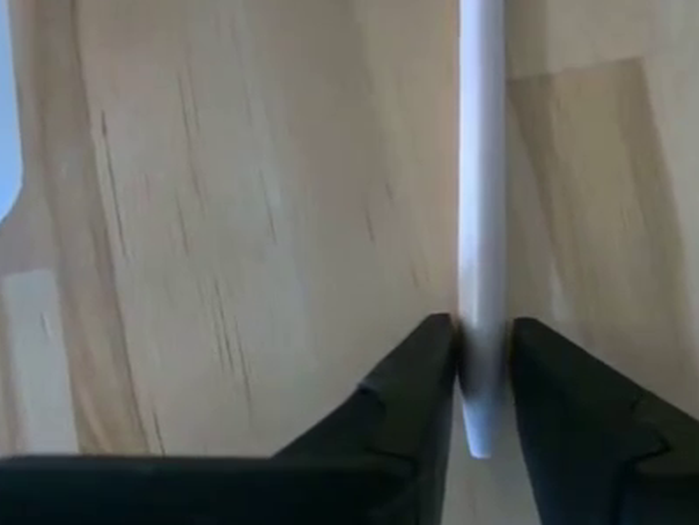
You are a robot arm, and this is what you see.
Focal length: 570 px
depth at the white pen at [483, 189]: 9.7 cm
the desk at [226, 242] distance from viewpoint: 10.1 cm
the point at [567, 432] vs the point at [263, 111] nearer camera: the point at [567, 432]
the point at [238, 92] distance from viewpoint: 10.3 cm
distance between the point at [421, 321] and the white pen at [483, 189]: 2.5 cm
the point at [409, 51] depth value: 10.3 cm
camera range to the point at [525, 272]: 9.5 cm
